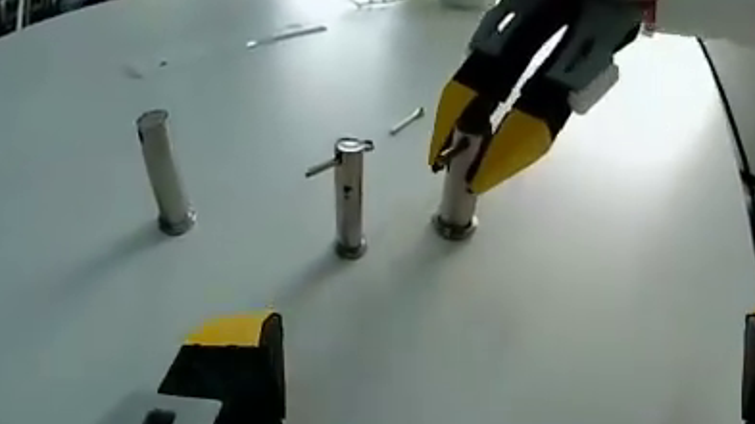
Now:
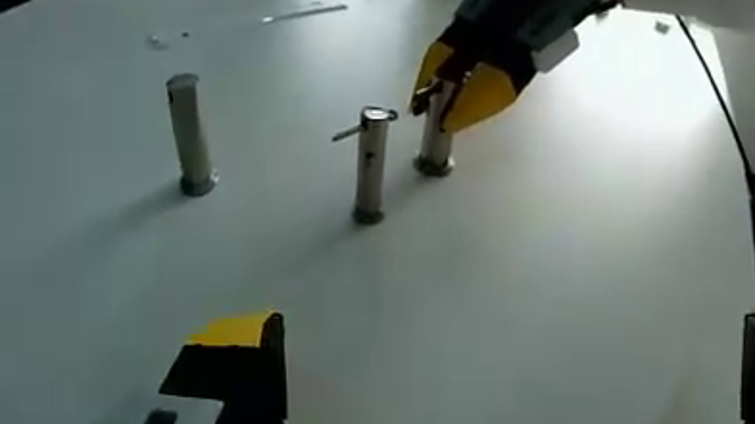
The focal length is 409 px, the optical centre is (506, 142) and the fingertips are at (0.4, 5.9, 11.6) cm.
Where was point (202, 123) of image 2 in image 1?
[175, 161]
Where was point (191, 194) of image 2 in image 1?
[169, 233]
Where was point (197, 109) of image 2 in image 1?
[168, 146]
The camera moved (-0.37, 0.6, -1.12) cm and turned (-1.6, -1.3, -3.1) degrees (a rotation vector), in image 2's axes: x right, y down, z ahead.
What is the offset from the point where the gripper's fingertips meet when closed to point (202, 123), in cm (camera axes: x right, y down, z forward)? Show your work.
In image 1: (175, 161)
Lens distortion: too large to triangulate
Estimated depth ≈ 17.2 cm
Right of the camera ≈ -16.1 cm
Down from the camera ≈ -1.0 cm
Offset = (right, down, depth) − fingertips = (-16.1, -1.0, 17.2) − (0.4, 5.9, 11.6) = (-16.5, -6.9, 5.6) cm
Between the fingers? no
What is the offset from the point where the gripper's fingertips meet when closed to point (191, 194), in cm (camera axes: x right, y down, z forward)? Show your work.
In image 1: (169, 233)
Lens distortion: too large to triangulate
Estimated depth ≈ 17.8 cm
Right of the camera ≈ -17.8 cm
Down from the camera ≈ 2.9 cm
Offset = (right, down, depth) − fingertips = (-17.8, 2.9, 17.8) − (0.4, 5.9, 11.6) = (-18.2, -3.0, 6.2) cm
Between the fingers? no
